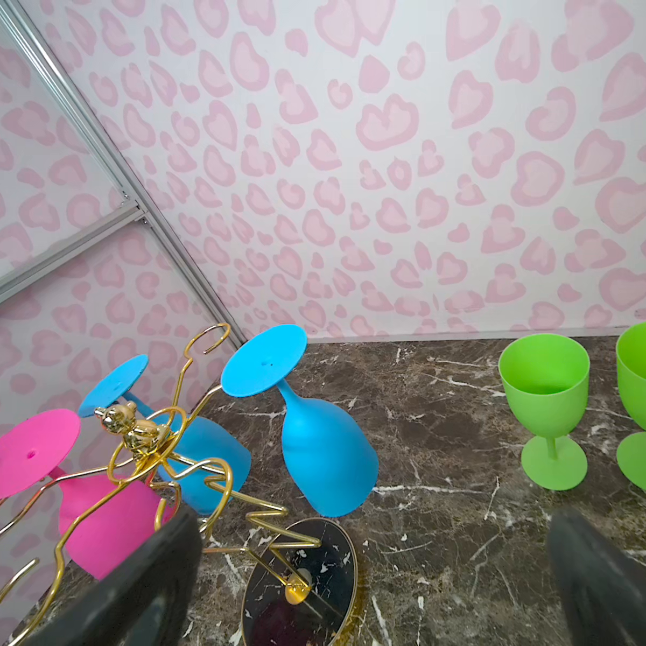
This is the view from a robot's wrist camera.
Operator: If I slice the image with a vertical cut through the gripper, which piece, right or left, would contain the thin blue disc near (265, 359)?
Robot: left
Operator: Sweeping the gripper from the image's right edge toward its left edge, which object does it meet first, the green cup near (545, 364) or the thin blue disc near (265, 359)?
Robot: the green cup
